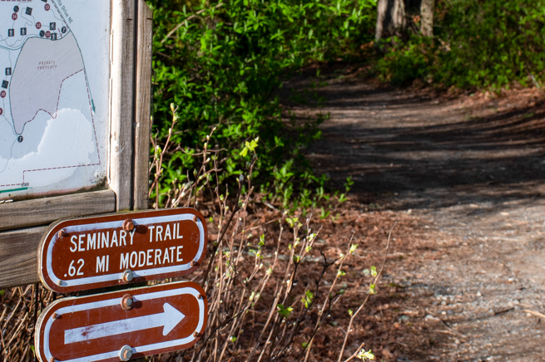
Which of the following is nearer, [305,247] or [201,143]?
[305,247]

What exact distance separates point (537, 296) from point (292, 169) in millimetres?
2354

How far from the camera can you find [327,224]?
793 cm

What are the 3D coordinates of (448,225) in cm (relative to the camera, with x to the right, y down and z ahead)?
(150, 37, 853)

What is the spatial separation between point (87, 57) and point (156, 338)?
2.14 ft

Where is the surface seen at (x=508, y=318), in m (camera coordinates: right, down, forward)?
(1.44, 0.83, 6.15)

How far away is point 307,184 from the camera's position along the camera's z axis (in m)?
8.77

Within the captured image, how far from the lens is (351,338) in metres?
5.53

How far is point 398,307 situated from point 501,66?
415 inches

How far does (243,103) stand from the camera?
7147mm

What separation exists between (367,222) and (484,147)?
4926 millimetres

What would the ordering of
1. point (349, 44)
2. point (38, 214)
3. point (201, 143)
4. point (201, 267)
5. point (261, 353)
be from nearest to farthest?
point (38, 214) → point (261, 353) → point (201, 267) → point (201, 143) → point (349, 44)

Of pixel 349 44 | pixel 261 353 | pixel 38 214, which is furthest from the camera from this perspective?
pixel 349 44

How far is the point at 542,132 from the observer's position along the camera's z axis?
13335mm

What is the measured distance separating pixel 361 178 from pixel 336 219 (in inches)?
90.3

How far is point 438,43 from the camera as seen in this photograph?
18717mm

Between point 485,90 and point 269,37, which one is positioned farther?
point 485,90

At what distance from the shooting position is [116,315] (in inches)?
86.4

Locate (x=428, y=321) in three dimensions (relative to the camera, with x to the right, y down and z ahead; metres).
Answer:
(0.92, 0.82, 5.95)

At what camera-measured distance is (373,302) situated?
616 cm

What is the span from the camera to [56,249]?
6.88ft

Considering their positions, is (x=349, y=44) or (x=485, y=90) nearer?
(x=485, y=90)

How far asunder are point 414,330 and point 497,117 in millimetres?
9405
